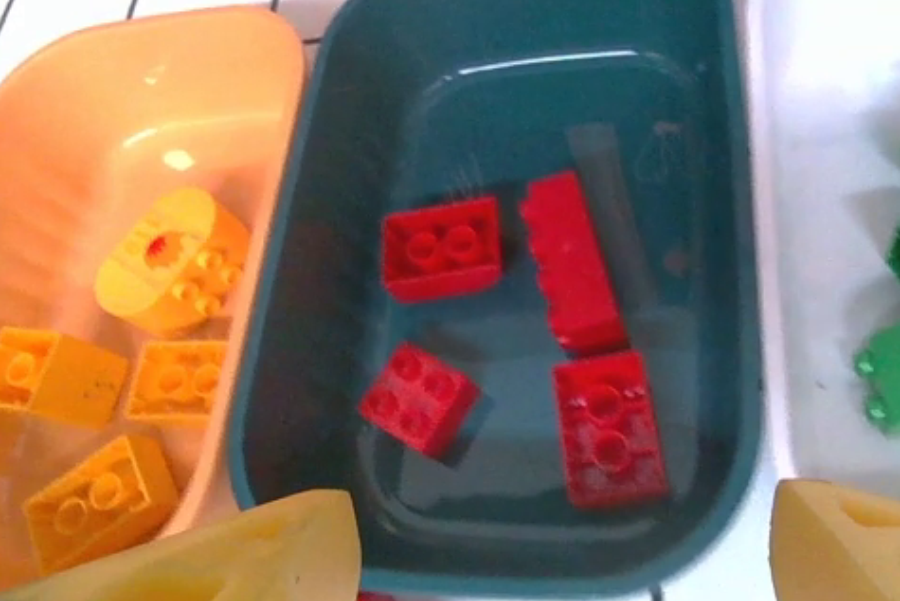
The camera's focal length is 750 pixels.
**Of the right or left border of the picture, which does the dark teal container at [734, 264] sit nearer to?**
Right.

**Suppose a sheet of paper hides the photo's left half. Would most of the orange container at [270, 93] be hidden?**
Yes.

